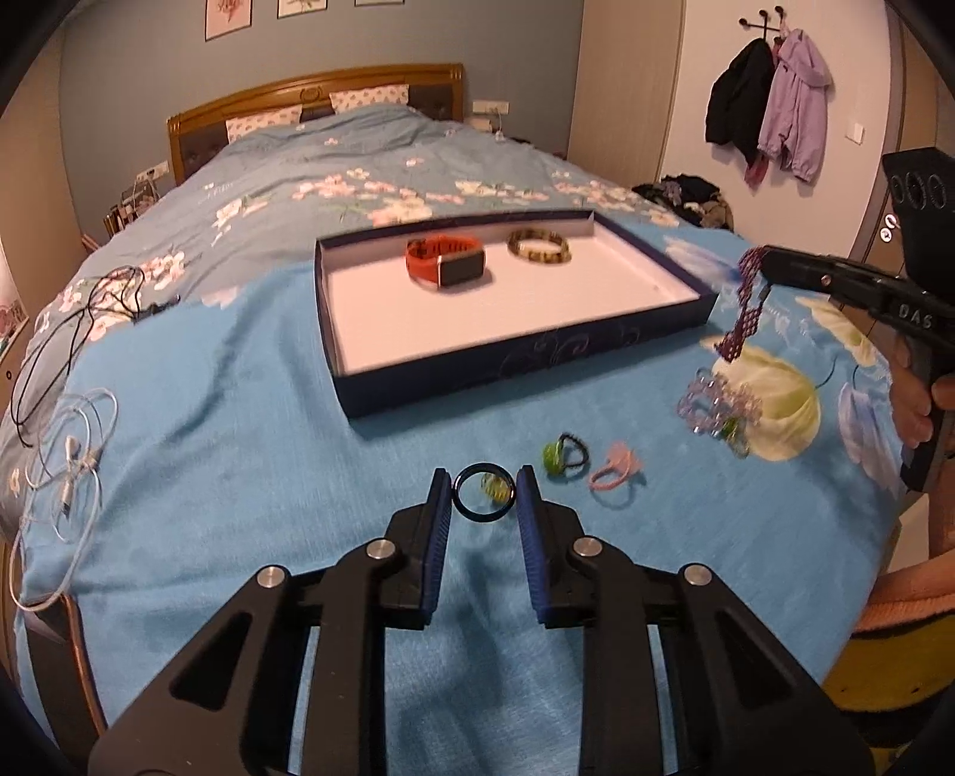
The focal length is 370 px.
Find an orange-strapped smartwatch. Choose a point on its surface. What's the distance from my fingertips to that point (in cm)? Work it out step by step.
Where the fingertips would meet: pixel (481, 480), depth ≈ 13.1 cm
Orange-strapped smartwatch: pixel (442, 259), depth ≈ 26.5 cm
Forward = object depth − fingertip depth = 26.5 − 13.1 = 13.4 cm
Right of the fingertips ≈ -3.0 cm
Down from the fingertips ≈ -12.9 cm
Straight-line distance = √(forward² + right² + down²) = √(13.4² + (-3.0)² + (-12.9)²) = 18.8 cm
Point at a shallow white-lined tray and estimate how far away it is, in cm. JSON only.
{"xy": [389, 319], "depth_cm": 25.2}
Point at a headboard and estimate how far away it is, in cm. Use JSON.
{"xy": [442, 85], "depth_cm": 163.4}
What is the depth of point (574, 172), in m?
1.03
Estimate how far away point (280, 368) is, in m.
0.21
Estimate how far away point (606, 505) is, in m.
0.16
